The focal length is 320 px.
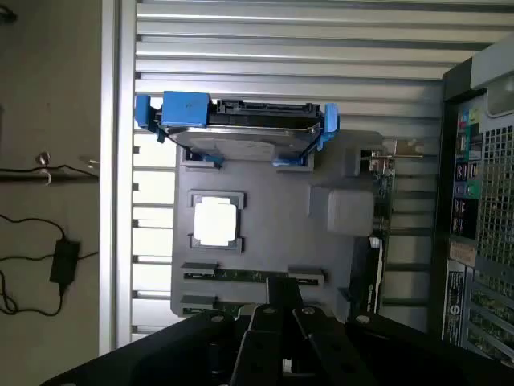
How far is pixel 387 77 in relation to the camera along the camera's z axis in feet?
1.088

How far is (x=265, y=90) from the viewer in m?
0.337

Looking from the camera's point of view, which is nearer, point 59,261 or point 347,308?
point 347,308

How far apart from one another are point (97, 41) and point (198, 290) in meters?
1.187

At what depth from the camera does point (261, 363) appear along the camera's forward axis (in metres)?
0.076

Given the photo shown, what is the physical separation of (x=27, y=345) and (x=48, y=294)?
0.231 meters

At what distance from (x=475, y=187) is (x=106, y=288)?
1.274 feet

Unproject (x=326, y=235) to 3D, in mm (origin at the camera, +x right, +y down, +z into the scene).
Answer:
(74, 42, 336)

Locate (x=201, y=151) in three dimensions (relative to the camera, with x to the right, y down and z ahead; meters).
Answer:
(-0.049, -0.040, 0.282)

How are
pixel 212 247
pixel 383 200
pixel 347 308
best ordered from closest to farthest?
pixel 383 200, pixel 347 308, pixel 212 247

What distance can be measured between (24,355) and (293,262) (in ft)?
4.622

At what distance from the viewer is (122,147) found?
34.5 centimetres

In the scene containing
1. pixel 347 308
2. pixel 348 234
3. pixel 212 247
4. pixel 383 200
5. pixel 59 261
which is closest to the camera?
pixel 348 234

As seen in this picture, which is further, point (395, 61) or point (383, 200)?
point (395, 61)

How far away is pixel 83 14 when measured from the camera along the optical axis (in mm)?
1162

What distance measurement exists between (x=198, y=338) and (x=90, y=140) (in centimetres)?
126.0

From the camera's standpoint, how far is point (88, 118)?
116.9 cm

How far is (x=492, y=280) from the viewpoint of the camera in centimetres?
28.3

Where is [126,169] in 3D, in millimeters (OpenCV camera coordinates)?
(-143, -30, 345)

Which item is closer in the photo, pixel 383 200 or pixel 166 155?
pixel 383 200

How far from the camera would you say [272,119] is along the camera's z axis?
186mm

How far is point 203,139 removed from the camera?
0.717ft

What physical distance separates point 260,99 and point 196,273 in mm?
195
